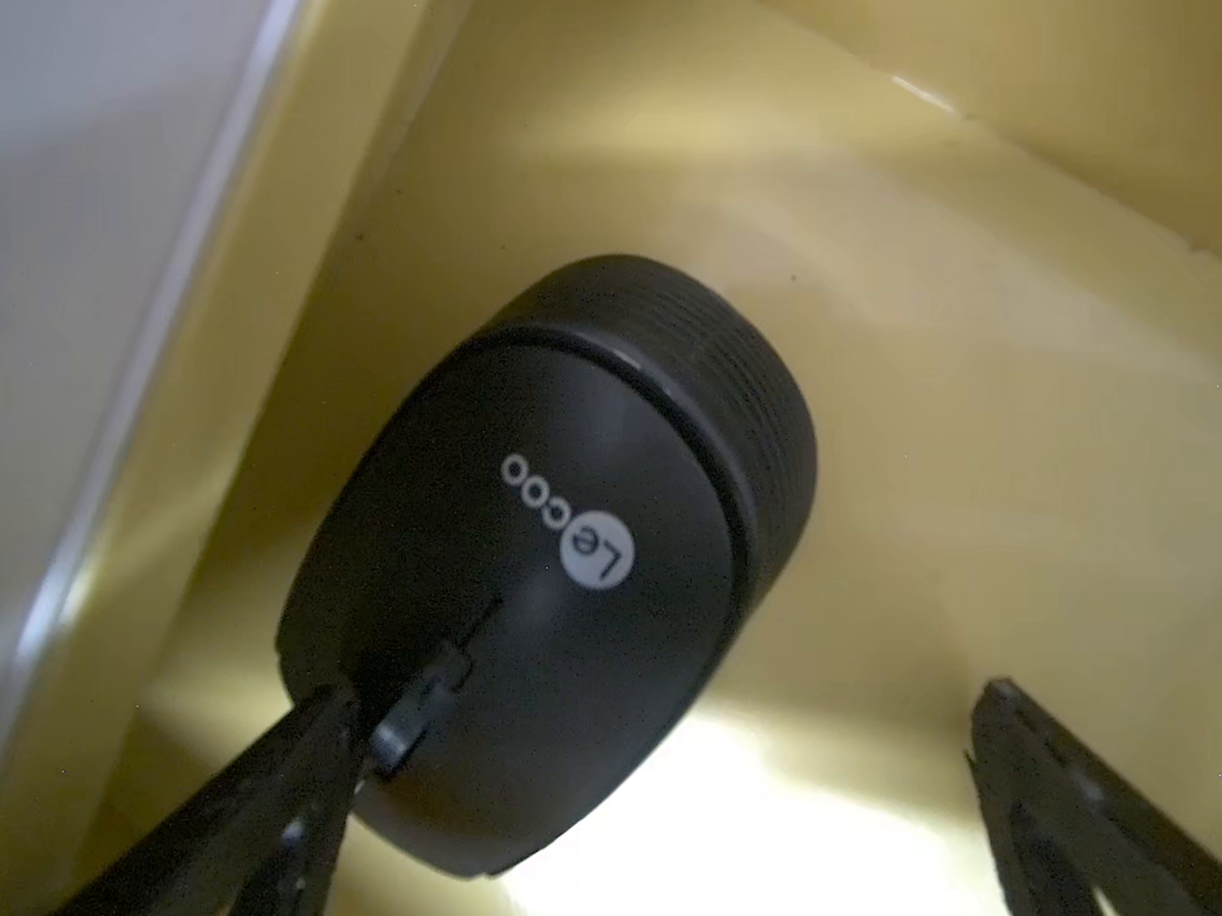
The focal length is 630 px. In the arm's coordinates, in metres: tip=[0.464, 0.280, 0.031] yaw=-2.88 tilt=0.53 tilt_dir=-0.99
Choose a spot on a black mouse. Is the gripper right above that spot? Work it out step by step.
Black mouse: at (552, 592)
Going straight down, the gripper lands at: (674, 724)
Offset right in the image ≈ -0.015 m
Offset up in the image ≈ 0.021 m
Image right, in the arm's axes = (cos(yaw), sin(yaw)) = (cos(-2.88), sin(-2.88)) = (-0.966, -0.259)
Image up, in the arm's axes = (-sin(yaw), cos(yaw)) = (0.259, -0.966)
Move = offset right × image right + offset up × image up = -0.015 × (-0.966, -0.259) + 0.021 × (0.259, -0.966) = (0.020, -0.016) m
New position = tip + move = (0.464, 0.280) + (0.020, -0.016) = (0.484, 0.264) m
Distance to move = √(0.020² + (-0.016)²) = 0.026 m
Lined up (within 0.02 m)? 0.026 ≥ 0.02, so no
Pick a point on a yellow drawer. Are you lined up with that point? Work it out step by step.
Yellow drawer: at (1164, 493)
Going straight down, the gripper lands at: (674, 724)
Offset right in the image ≈ 0.076 m
Offset up in the image ≈ 0.032 m
Image right, in the arm's axes = (cos(yaw), sin(yaw)) = (cos(-2.88), sin(-2.88)) = (-0.966, -0.259)
Image up, in the arm's axes = (-sin(yaw), cos(yaw)) = (0.259, -0.966)
Move = offset right × image right + offset up × image up = 0.076 × (-0.966, -0.259) + 0.032 × (0.259, -0.966) = (-0.065, -0.051) m
New position = tip + move = (0.464, 0.280) + (-0.065, -0.051) = (0.399, 0.229) m
Distance to move = √((-0.065)² + (-0.051)²) = 0.083 m
Lined up (within 0.02 m)? 0.083 ≥ 0.02, so no
